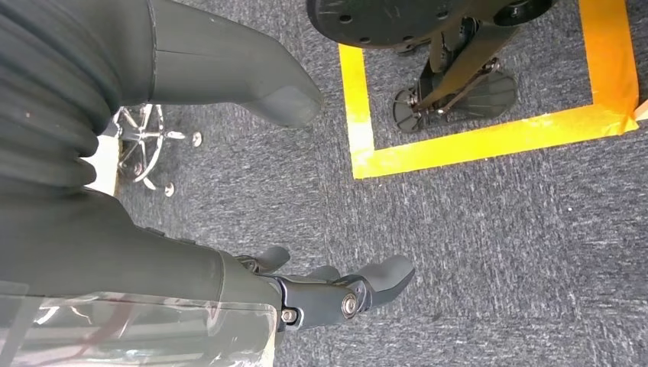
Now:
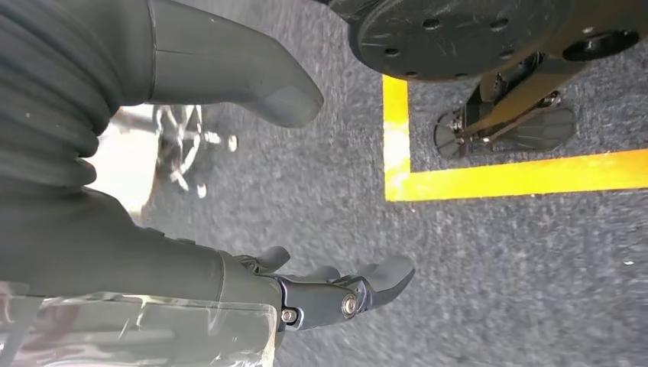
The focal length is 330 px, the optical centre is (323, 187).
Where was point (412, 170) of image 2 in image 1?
[376, 148]
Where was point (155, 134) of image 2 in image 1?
[114, 136]
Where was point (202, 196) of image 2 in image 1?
[170, 195]
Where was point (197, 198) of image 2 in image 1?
[165, 198]
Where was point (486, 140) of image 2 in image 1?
[440, 111]
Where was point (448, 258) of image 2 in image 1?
[416, 225]
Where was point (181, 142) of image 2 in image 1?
[143, 143]
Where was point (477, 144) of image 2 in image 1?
[433, 116]
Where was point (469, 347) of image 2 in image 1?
[441, 304]
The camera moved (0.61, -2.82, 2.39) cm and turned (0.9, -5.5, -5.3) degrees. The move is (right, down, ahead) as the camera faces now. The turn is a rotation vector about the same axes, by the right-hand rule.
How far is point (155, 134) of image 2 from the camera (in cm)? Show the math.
Same point in image 1: (114, 136)
Lens distortion: small
Without the rotation = (114, 136) rotated by (-0.9, 5.5, 5.3) degrees = (161, 127)
Disparity in y = 127 - 134 = -7 px, too small to triangulate
Estimated depth ≈ 118.4 cm
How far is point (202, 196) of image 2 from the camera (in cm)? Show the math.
Same point in image 1: (170, 195)
Lens distortion: small
Without the rotation = (170, 195) rotated by (-0.9, 5.5, 5.3) degrees = (207, 188)
Disparity in y = 188 - 196 = -8 px, too small to triangulate
Estimated depth ≈ 114.8 cm
